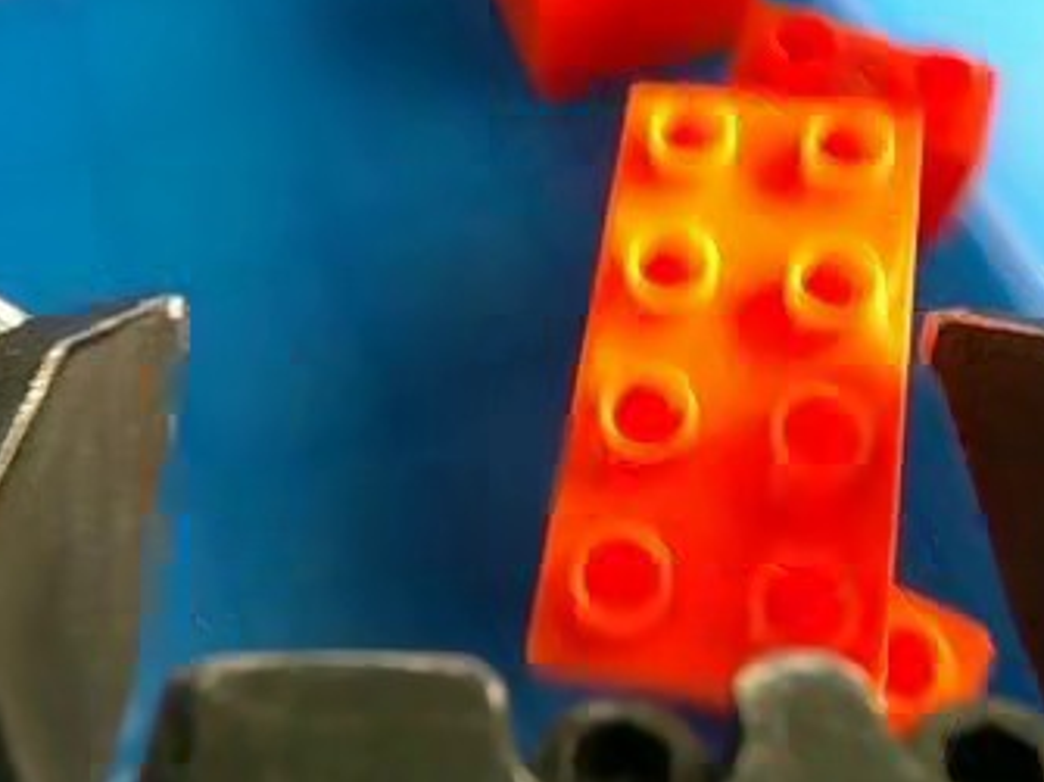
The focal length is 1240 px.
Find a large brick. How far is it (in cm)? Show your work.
Pixel: (737, 384)
Edges: (578, 378), (900, 414)
Apparent size = sqrt((900 - 578)^2 + (414 - 378)^2) = 324 px
True size: about 2.7 cm
Depth = focal length * true size / apparent size = 1240 * 2.7 / 324 = 10.3 cm
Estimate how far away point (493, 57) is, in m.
0.17
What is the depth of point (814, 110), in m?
0.12
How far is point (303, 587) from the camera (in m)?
0.13
